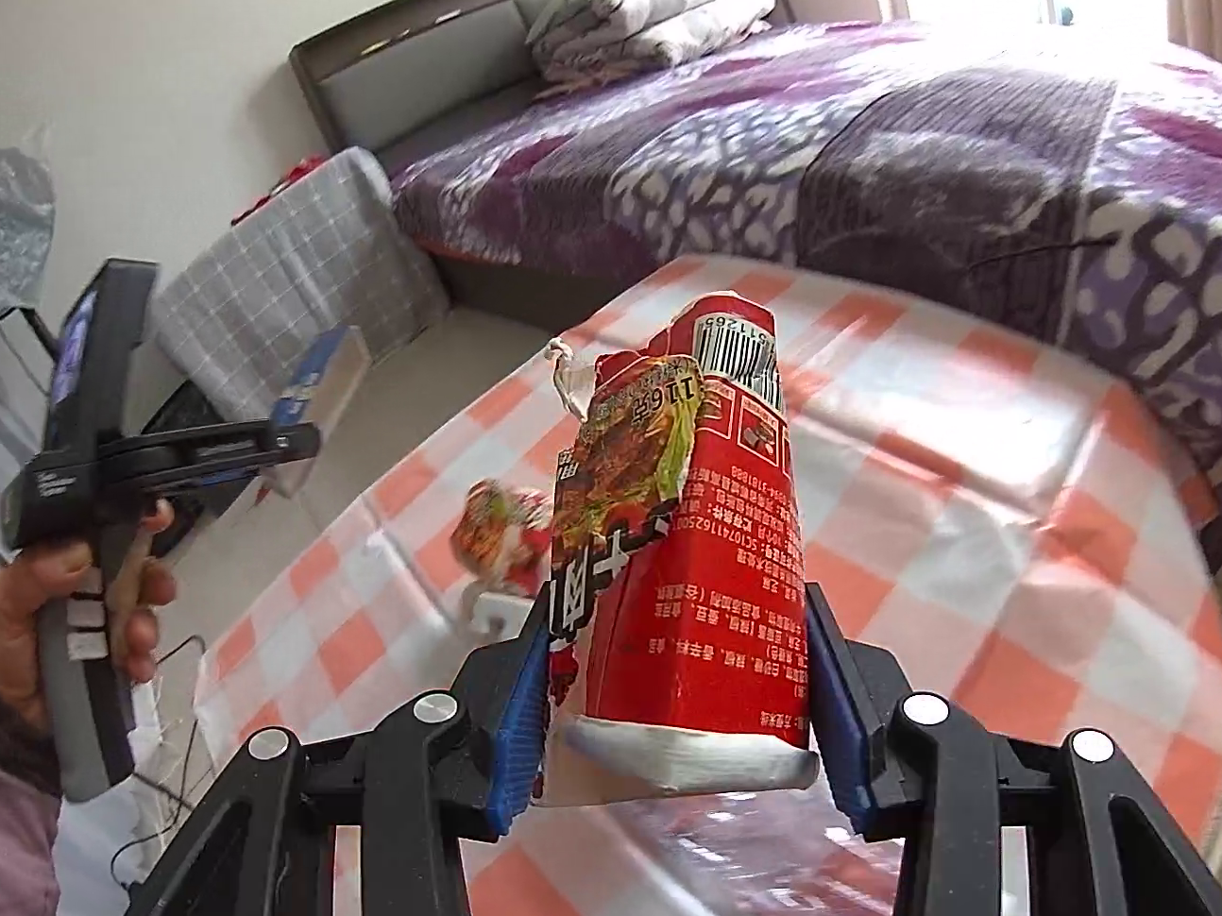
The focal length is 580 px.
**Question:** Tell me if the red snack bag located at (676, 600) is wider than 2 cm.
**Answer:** Yes

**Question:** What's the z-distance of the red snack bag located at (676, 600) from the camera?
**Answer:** Roughly 8.9 cm

